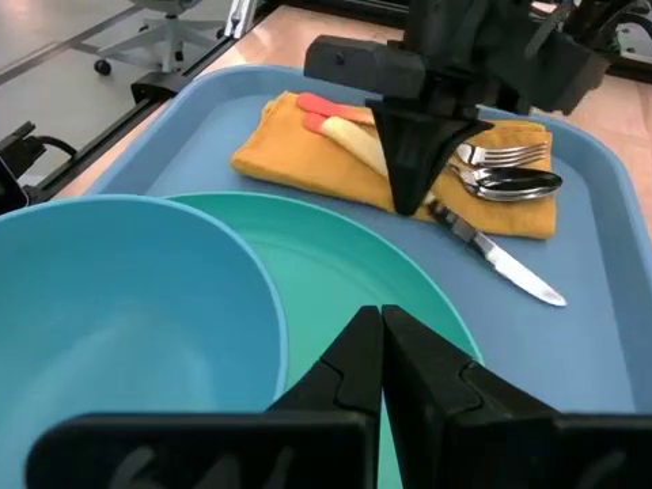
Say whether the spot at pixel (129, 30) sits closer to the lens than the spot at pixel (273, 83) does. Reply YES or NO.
NO.
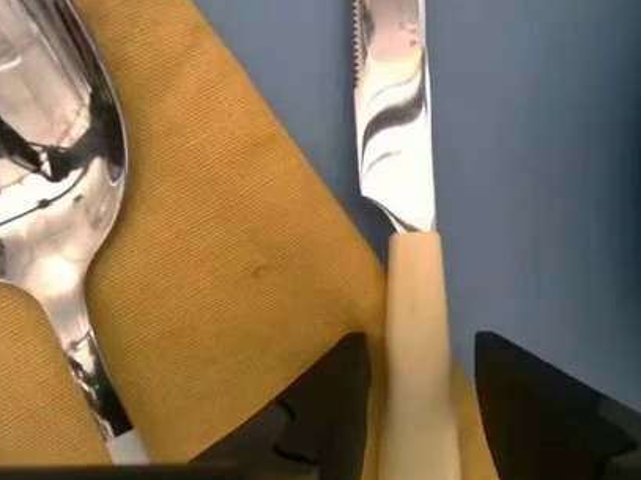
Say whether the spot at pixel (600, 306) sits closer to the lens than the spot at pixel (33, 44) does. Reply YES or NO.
NO.
